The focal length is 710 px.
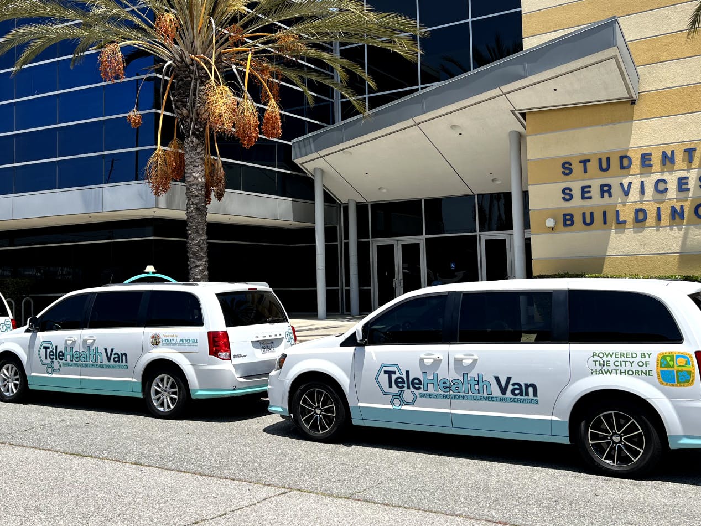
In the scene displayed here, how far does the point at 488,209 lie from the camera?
23.3 metres

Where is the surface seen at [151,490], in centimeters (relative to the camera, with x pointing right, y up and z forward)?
(-161, -184, 568)

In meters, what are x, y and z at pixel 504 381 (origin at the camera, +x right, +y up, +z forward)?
(1.43, -1.10, 6.73)

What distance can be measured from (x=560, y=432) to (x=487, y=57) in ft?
60.1

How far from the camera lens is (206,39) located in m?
15.0

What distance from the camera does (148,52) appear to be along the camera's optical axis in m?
19.9

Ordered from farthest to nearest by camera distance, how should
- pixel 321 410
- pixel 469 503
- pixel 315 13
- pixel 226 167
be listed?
pixel 226 167 → pixel 315 13 → pixel 321 410 → pixel 469 503

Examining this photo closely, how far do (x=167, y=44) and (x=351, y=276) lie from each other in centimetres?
1198

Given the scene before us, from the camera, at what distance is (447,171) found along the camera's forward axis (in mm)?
21726

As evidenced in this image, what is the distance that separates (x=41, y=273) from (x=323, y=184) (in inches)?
402

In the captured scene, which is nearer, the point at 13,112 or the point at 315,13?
the point at 315,13

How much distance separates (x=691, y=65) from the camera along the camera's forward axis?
15302 mm

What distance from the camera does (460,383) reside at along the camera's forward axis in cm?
696

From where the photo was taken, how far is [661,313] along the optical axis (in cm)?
632

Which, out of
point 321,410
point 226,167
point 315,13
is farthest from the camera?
point 226,167

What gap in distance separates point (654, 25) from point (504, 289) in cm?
1137

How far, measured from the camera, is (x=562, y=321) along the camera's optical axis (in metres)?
6.63

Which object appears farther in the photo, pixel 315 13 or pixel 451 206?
pixel 451 206

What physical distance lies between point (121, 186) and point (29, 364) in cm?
1083

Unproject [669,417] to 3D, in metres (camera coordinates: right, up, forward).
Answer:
(2.62, -1.27, 6.06)

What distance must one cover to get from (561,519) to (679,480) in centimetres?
166

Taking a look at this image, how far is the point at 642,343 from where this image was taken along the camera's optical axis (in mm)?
6290

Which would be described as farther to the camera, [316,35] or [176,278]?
[176,278]
